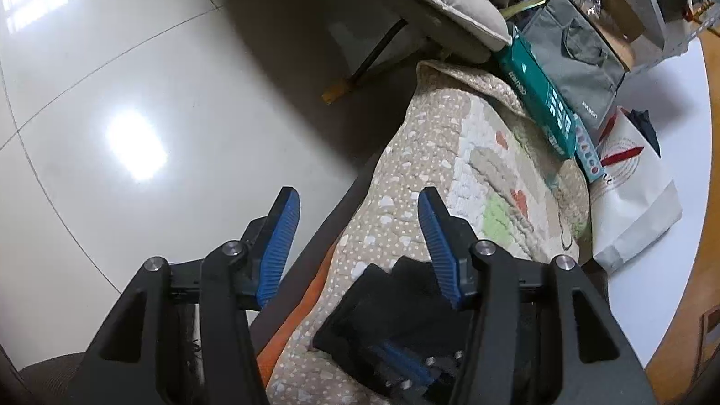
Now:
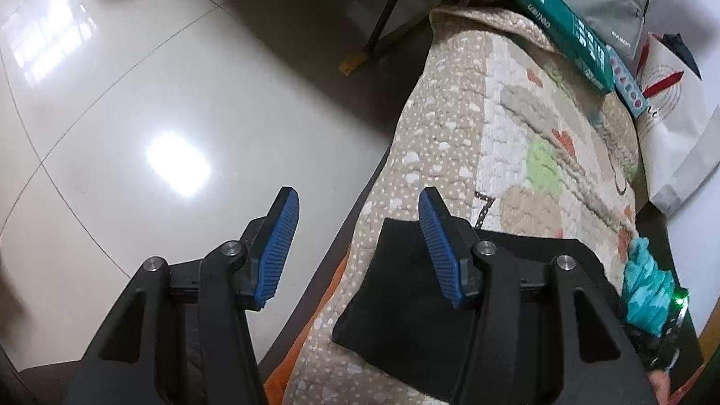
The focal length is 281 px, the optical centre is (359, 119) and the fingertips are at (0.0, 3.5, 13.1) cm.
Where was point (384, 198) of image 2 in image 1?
[359, 234]
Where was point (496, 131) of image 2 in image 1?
[461, 187]
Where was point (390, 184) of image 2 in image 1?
[366, 222]
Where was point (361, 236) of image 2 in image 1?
[338, 264]
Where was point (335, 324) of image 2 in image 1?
[313, 336]
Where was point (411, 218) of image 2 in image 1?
[381, 256]
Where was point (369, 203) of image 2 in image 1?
[346, 236]
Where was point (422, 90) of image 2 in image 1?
[401, 139]
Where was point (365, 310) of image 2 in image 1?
[341, 327]
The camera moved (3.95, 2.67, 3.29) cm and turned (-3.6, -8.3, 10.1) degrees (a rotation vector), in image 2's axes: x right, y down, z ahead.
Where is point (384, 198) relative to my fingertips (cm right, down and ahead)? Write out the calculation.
Same point in image 1: (359, 234)
Lens distortion: small
Without the rotation = (359, 234) rotated by (3.6, 8.3, -10.1) degrees = (418, 210)
Shift in x = 418 − 384 = 34 px
Pixels from centre = 418 − 359 = 59 px
Depth = (focal length × move right − pixels from centre × move ahead) / shift = (281 × 3.95 − 59 × 3.29) / 34 = (1109.95 − 194.11) / 34 = 915.84 / 34 = 26.9 cm
Right of the camera ≈ 2.4 cm
Down from the camera ≈ 7.8 cm
From the fingertips = (right, down, depth) − fingertips = (2.4, 7.8, 26.9) − (0.0, 3.5, 13.1) = (2.4, 4.3, 13.8) cm
Between the fingers? no
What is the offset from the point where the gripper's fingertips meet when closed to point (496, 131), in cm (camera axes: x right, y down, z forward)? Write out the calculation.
Same point in image 1: (461, 187)
Lens distortion: too large to triangulate
Depth by eye ≈ 29.9 cm
Right of the camera ≈ 15.9 cm
Down from the camera ≈ 1.4 cm
From the fingertips = (right, down, depth) − fingertips = (15.9, 1.4, 29.9) − (0.0, 3.5, 13.1) = (15.9, -2.1, 16.8) cm
Between the fingers? no
